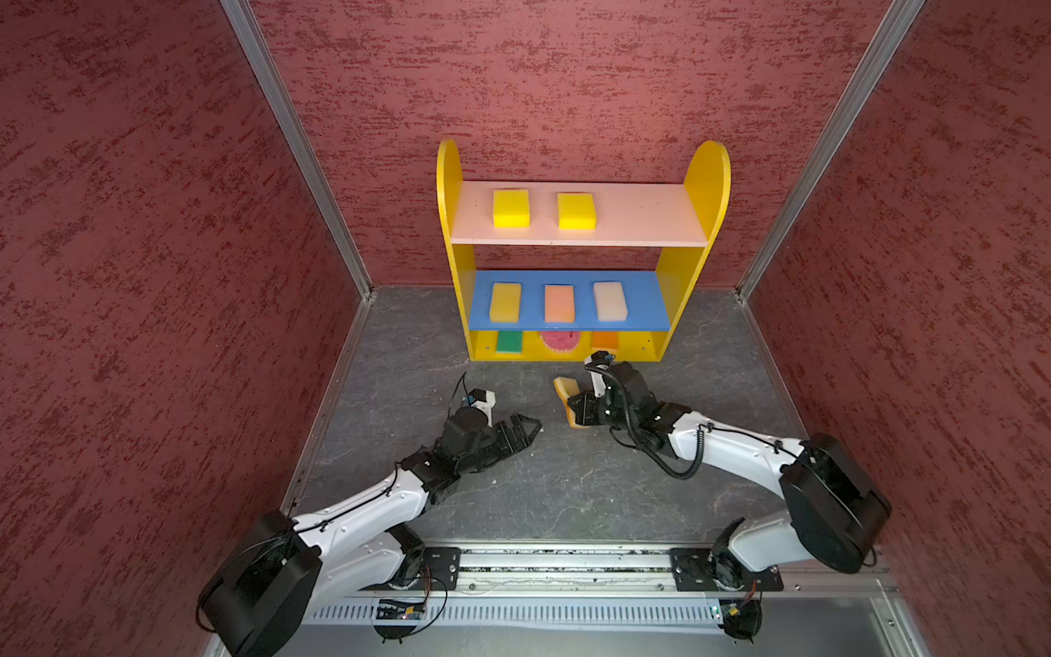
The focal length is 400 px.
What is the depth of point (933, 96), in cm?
68.8
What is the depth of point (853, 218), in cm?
86.0
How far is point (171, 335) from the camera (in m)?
0.608
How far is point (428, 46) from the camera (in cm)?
76.9
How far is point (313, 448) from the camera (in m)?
0.949
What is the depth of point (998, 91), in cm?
58.7
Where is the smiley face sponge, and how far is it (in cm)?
(556, 341), 104.8 cm
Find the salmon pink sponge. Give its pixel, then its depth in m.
(559, 299), 0.983 m
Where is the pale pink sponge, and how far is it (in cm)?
(611, 300), 99.1 cm
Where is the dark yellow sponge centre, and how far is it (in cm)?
(505, 305), 98.0 cm
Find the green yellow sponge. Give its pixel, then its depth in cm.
(509, 341), 107.1 cm
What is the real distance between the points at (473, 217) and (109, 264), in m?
0.536
